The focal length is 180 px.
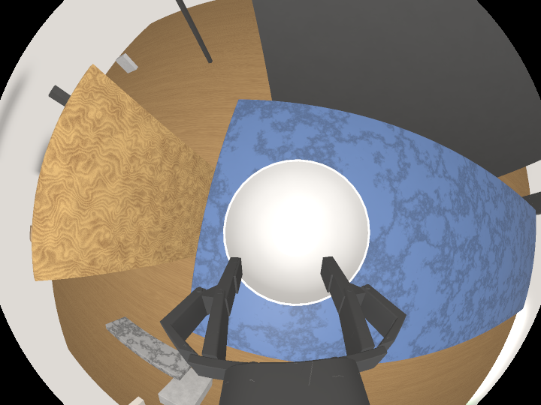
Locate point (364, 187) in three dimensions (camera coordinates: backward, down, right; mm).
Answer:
(-285, -26, 165)

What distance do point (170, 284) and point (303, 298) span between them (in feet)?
4.40

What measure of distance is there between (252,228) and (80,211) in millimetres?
452

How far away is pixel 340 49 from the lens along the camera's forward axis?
1.163ft

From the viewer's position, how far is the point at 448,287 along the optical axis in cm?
22.3

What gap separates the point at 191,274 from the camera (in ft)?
3.73

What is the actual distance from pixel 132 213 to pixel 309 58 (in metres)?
0.75

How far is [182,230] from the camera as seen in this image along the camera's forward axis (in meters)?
0.79

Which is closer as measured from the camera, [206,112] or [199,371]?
[199,371]

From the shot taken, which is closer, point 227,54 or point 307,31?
point 307,31

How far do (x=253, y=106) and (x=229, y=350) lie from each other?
4.950 ft

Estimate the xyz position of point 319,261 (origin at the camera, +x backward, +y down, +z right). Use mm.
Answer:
(-264, 92, 77)

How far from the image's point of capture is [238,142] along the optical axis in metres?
0.33

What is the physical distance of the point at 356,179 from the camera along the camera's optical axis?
0.29 metres

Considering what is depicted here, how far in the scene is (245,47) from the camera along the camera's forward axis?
1463 mm

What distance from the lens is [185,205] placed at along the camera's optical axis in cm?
79.1

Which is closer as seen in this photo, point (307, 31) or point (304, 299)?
point (304, 299)
